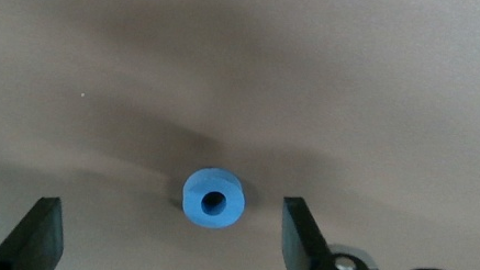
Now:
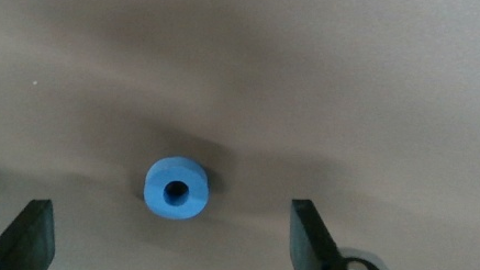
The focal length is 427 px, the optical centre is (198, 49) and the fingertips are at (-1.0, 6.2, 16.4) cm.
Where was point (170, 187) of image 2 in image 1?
[208, 197]
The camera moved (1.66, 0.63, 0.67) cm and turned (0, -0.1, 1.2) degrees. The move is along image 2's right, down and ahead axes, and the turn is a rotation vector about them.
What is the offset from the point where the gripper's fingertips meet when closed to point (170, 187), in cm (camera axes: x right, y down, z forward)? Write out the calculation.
In image 1: (208, 197)
Lens distortion: small
With the camera's turn undone = (208, 197) rotated by (0, 0.1, -1.2) degrees = (212, 197)
Parallax in x = 212 - 170 = 42 px
Pixels from centre = 212 - 198 = 14 px
Depth = (focal length × move right - pixels from centre × move ahead) / parallax = (427 × 1.66 - 14 × 0.67) / 42 = (708.82 - 9.38) / 42 = 699.44 / 42 = 16.7 cm
Right of the camera = (x - centre x) × depth / focal length = (170 - 198) × 16.7 / 427 = -1.1 cm
Down from the camera = (y - centre y) × depth / focal length = (187 - 49) × 16.7 / 427 = 5.4 cm
From the fingertips = (right, down, depth) - fingertips = (-1.1, 5.4, 16.7) - (-1.0, 6.2, 16.4) = (-0.1, -0.8, 0.3) cm
Would closing now pinch that exact spot? yes
